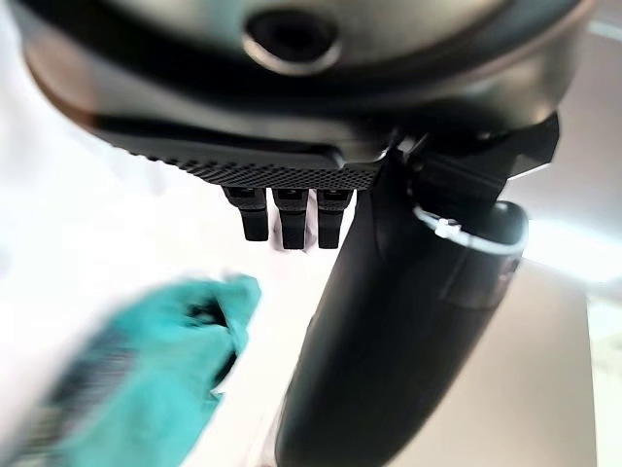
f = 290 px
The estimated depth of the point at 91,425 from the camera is 200 millimeters.
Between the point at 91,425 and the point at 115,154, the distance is 190 millimeters.
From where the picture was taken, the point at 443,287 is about 63 millimeters away.
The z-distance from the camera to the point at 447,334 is 66 millimeters.
